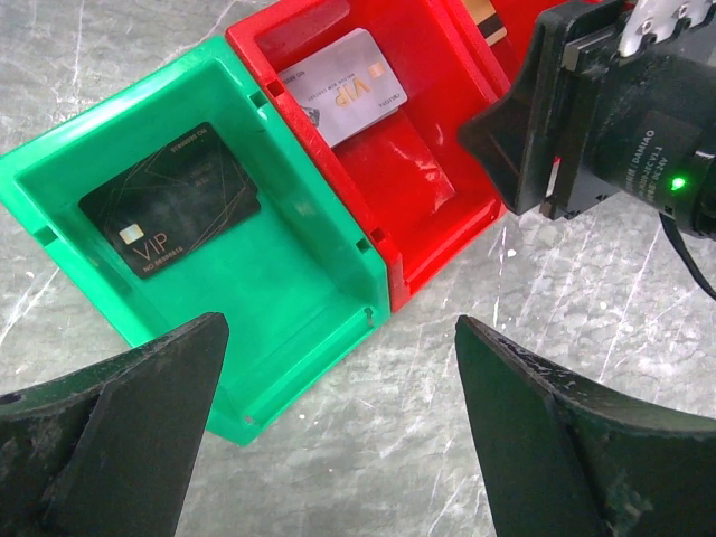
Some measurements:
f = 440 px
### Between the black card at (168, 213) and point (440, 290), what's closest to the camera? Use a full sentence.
For the black card at (168, 213) versus point (440, 290), closer to the camera is the black card at (168, 213).

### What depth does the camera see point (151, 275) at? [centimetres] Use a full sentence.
From the lens, point (151, 275) is about 26.4 cm away.

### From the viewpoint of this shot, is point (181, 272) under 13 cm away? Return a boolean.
false

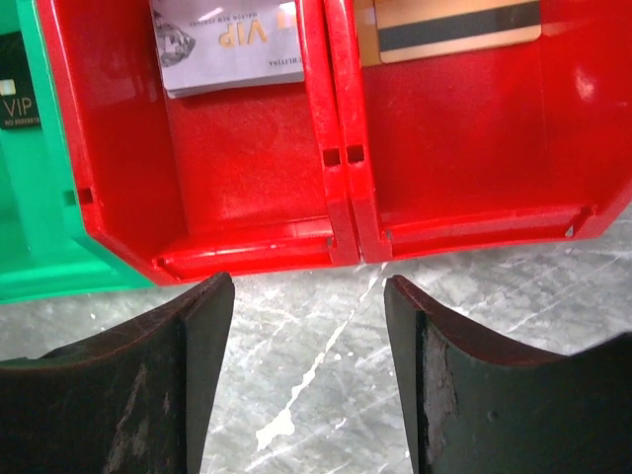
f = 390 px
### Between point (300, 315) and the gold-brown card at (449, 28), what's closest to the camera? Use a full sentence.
For point (300, 315) versus the gold-brown card at (449, 28), closer to the camera is the gold-brown card at (449, 28).

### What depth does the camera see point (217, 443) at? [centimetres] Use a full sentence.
From the lens, point (217, 443) is about 27.6 cm away.

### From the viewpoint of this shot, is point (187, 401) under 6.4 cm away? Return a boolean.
false

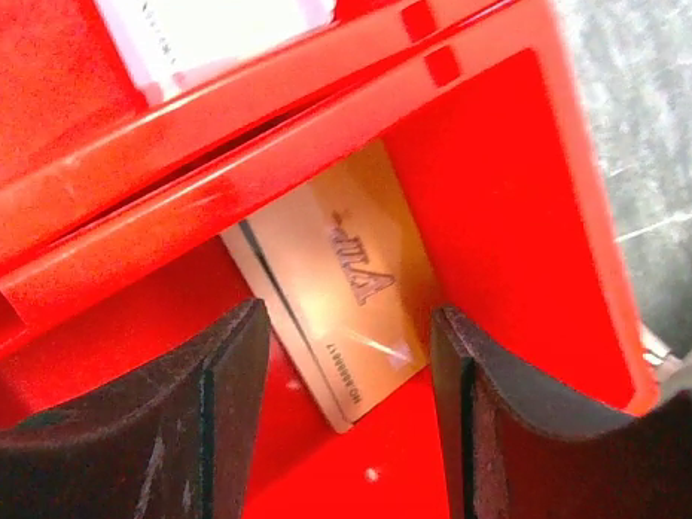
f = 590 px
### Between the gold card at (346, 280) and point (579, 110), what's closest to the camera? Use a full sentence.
For the gold card at (346, 280) versus point (579, 110), closer to the camera is point (579, 110).

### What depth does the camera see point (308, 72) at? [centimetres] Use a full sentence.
From the lens, point (308, 72) is about 10.2 cm away.

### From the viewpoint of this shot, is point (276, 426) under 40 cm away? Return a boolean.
true

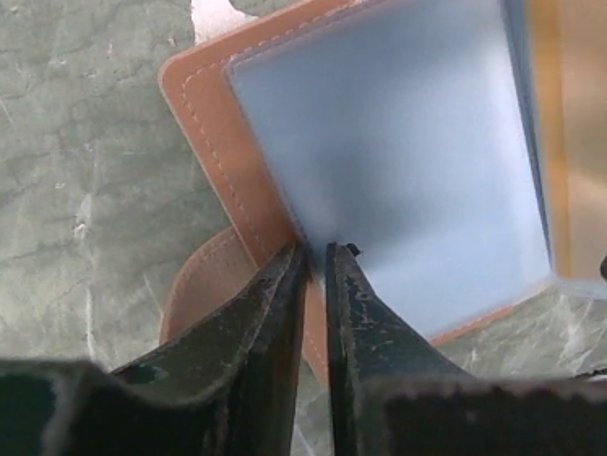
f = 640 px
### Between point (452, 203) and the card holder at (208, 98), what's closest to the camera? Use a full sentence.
For point (452, 203) versus the card holder at (208, 98), closer to the camera is the card holder at (208, 98).

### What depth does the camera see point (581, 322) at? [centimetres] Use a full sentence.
From the lens, point (581, 322) is about 19.9 cm away.

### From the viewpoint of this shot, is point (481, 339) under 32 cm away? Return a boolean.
true

